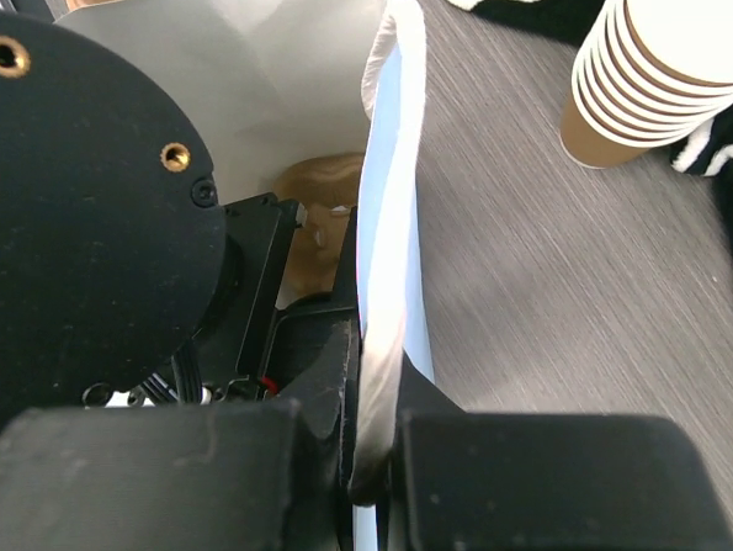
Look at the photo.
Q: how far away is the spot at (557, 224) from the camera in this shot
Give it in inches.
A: 15.2 inches
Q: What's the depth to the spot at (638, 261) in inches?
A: 14.7 inches
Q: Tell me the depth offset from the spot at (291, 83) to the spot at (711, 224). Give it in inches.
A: 3.4 inches
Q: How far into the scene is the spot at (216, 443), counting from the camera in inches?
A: 1.4 inches
